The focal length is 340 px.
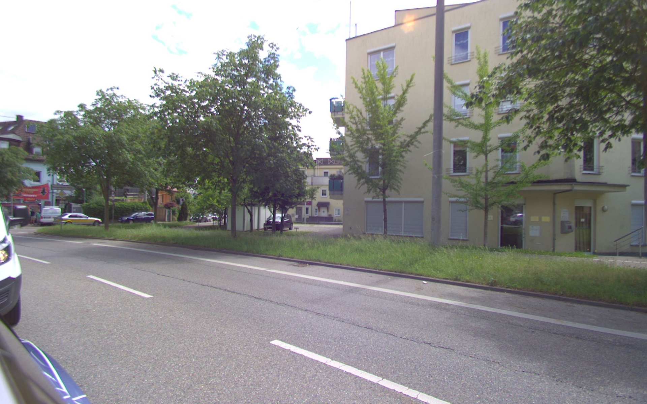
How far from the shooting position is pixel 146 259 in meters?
10.6

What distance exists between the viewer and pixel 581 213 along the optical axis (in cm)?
1568

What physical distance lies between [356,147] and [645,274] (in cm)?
1203

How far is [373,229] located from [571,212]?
31.2ft

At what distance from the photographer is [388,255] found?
9.78 metres

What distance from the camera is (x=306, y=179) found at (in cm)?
1438

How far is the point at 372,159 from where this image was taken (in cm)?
1708

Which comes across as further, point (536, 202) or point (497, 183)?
point (536, 202)

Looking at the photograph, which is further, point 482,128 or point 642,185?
point 642,185

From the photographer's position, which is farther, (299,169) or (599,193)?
(599,193)

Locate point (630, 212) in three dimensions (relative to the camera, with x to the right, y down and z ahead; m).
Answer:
(14.60, 0.51, 15.73)

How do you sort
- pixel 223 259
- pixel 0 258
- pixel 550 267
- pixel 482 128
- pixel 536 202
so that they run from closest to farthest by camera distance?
pixel 0 258 < pixel 550 267 < pixel 223 259 < pixel 482 128 < pixel 536 202

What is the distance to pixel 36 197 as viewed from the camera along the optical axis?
39.9 metres

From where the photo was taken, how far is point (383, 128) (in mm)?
15641

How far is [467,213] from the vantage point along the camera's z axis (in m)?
17.2

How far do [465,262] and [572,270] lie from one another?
84.7 inches

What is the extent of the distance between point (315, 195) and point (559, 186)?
574 inches

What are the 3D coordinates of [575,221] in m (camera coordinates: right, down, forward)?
(11.65, 0.90, 15.27)

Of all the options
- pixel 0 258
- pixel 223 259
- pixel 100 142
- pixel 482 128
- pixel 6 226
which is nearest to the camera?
pixel 0 258

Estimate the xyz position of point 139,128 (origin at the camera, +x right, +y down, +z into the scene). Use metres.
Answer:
(-12.18, -4.82, 22.90)

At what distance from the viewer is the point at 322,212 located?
51188mm

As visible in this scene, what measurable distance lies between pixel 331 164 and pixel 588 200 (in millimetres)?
39693

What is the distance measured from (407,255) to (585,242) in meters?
11.4
